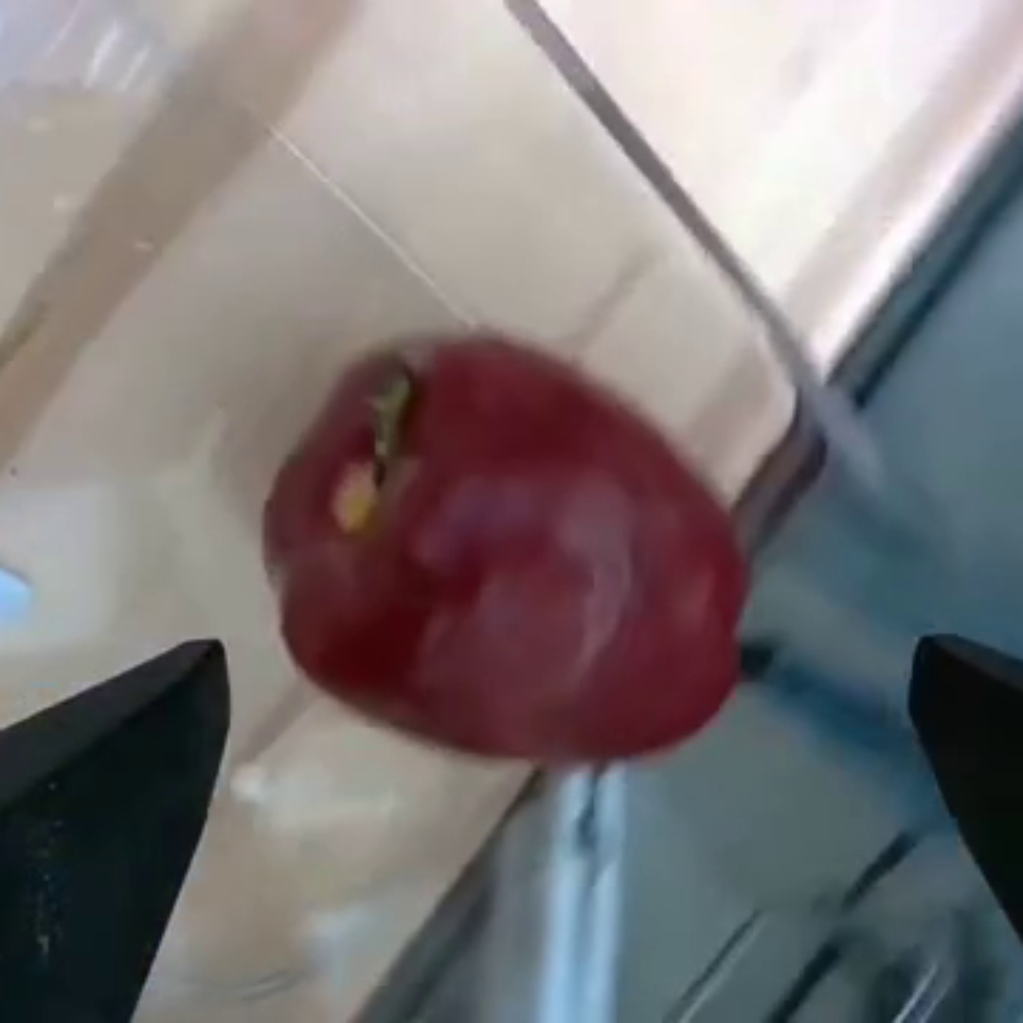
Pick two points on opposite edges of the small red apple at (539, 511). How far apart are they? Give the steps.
Real size: about 5.5 cm
Edge pixels: (426, 740), (602, 386)
Size in pixels = sqrt((602 - 426)^2 + (740 - 386)^2) = 395 px
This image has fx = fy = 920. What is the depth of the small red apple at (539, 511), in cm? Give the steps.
Distance = focal length * real size / size in pixels = 920 * 5.5 / 395 = 12.8 cm
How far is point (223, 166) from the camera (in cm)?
15.1
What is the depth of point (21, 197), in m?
0.14
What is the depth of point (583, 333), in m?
0.19
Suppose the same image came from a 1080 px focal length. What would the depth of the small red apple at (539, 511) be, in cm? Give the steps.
Distance = focal length * real size / size in pixels = 1080 * 5.5 / 395 = 15.0 cm
